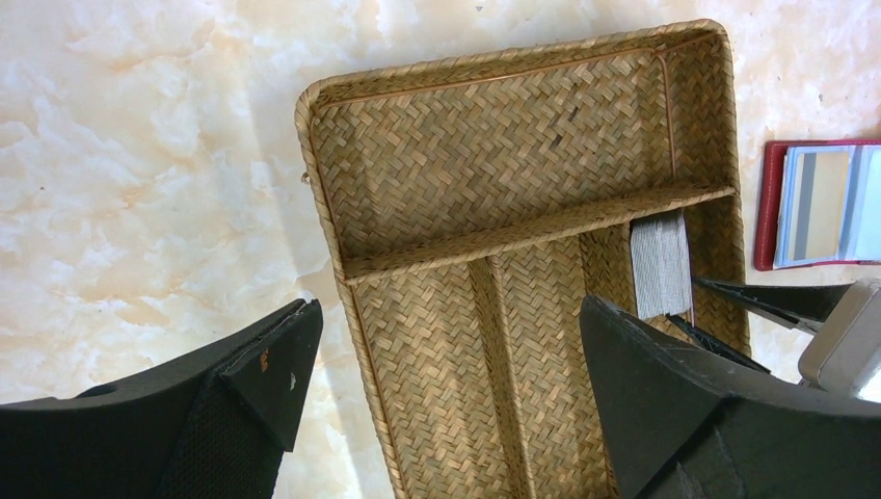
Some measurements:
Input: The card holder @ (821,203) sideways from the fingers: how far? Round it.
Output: Maybe 12 in to the right.
